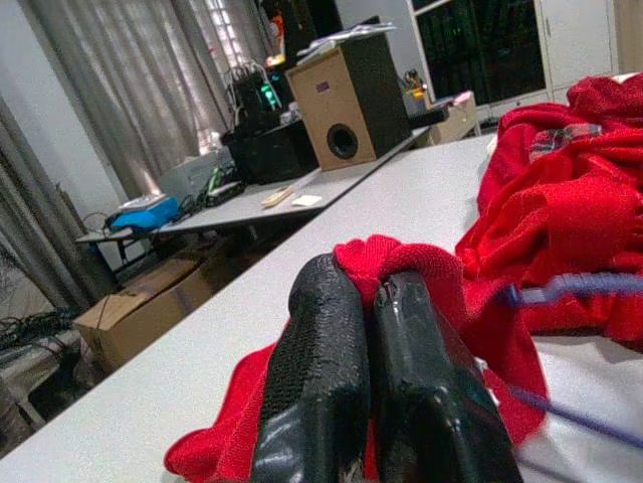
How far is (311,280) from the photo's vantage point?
79mm

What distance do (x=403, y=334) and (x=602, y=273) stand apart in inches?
12.52

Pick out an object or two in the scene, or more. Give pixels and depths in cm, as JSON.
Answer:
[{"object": "red garment", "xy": [402, 266], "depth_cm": 8.0}]

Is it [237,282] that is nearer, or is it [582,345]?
[582,345]

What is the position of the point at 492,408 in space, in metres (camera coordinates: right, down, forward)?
(0.025, 0.025, 0.060)

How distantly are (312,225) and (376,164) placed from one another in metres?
0.405

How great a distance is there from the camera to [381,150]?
4.022 feet

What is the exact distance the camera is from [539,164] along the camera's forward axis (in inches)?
18.11

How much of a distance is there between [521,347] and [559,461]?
0.068 metres

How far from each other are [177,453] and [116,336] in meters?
1.079

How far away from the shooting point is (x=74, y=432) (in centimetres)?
45.2

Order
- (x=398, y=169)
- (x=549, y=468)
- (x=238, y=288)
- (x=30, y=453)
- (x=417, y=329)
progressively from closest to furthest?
(x=417, y=329) → (x=549, y=468) → (x=30, y=453) → (x=238, y=288) → (x=398, y=169)

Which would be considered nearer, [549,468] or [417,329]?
[417,329]

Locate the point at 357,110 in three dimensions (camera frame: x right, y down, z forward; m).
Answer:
(0.088, -0.377, 1.173)

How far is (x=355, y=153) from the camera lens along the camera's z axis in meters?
1.251

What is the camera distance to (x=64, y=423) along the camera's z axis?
0.480 m

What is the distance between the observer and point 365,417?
6.0 centimetres

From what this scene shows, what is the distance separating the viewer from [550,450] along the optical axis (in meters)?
0.247
